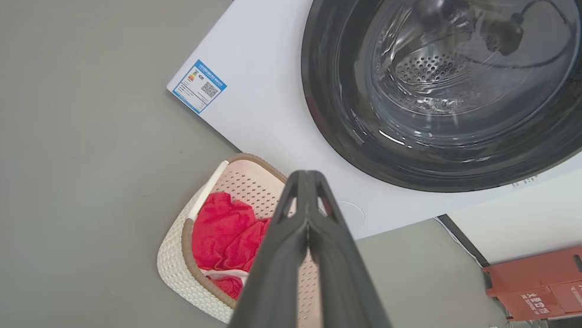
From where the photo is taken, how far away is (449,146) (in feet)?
1.80

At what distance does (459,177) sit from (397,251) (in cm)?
60.3

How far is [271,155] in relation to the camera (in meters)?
0.68

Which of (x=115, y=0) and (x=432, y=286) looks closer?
(x=115, y=0)

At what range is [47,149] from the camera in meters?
0.46

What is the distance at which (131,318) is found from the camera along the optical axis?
43.5cm

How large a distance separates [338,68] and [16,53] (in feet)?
1.74

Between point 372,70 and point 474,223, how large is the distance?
4.861ft

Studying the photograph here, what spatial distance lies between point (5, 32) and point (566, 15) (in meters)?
0.87

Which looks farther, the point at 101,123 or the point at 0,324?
the point at 101,123

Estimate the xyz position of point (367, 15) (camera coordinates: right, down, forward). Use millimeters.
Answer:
(116, -226, 426)

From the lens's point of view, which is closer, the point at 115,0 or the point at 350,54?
the point at 350,54

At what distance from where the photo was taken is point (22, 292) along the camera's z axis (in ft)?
1.21

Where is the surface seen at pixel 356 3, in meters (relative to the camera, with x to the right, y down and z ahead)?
(0.095, -0.235, 0.408)

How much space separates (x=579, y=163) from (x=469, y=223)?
1265mm

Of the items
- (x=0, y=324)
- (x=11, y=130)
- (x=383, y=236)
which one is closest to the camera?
(x=0, y=324)

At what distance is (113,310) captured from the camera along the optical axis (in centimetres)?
42.4

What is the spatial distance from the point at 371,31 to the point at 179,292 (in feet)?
1.69

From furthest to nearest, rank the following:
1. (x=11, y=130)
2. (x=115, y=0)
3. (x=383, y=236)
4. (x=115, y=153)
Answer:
(x=383, y=236), (x=115, y=0), (x=115, y=153), (x=11, y=130)

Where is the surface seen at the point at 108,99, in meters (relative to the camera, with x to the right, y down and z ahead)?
(-0.344, -0.122, 0.557)

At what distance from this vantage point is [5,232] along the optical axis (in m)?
0.38

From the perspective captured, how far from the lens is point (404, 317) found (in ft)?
3.08

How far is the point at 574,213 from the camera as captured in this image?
133.3 cm
